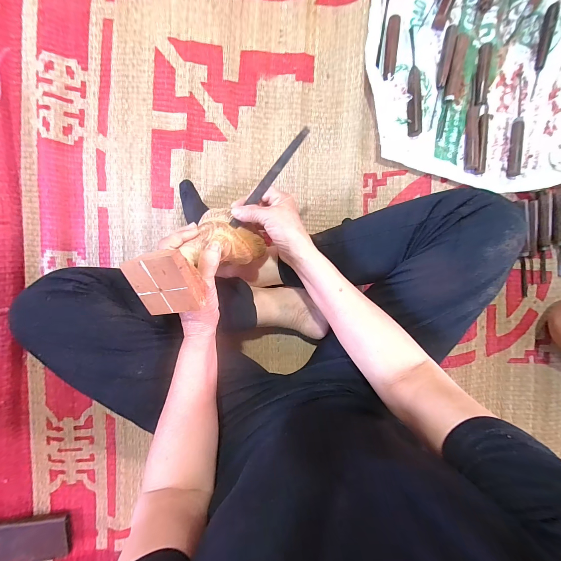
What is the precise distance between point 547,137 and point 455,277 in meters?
0.436

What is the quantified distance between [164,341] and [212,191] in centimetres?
28.5

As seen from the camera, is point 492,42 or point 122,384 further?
point 492,42

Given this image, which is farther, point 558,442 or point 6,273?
point 558,442

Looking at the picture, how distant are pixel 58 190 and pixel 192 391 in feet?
1.408

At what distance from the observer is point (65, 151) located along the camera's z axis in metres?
0.473

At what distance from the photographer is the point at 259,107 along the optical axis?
496mm

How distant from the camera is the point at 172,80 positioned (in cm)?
48.2

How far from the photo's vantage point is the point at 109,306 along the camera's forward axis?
32.9 cm

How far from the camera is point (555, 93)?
0.511 m

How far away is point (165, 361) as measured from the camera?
0.359m

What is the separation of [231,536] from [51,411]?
491 mm

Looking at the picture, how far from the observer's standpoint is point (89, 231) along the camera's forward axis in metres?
0.493

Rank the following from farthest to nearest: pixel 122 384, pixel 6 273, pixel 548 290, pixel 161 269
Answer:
1. pixel 548 290
2. pixel 6 273
3. pixel 122 384
4. pixel 161 269

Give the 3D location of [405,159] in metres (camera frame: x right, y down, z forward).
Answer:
(0.235, -0.228, 0.510)

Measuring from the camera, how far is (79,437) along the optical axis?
0.509 meters

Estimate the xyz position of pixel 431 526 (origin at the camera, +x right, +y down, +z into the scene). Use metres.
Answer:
(0.093, 0.152, 0.167)

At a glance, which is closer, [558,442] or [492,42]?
[492,42]

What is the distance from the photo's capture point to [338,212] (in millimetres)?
517

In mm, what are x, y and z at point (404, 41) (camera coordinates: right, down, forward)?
(224, -432, 490)

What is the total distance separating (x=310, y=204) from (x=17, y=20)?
582mm

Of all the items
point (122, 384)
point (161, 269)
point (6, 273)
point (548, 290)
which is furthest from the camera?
point (548, 290)

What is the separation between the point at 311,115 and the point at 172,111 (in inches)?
9.85
